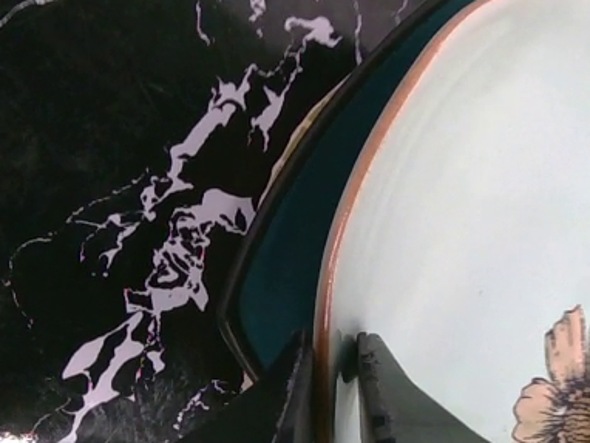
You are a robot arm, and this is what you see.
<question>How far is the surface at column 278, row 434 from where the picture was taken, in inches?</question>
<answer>3.3 inches</answer>
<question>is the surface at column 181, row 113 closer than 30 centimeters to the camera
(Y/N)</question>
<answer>Y</answer>
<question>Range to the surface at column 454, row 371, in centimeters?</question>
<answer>18.9 centimeters</answer>
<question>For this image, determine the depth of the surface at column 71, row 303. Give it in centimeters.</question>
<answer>19.2 centimeters</answer>
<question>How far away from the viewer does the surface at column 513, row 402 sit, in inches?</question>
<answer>8.1 inches</answer>
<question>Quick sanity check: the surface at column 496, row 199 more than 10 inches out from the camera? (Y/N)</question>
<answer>N</answer>
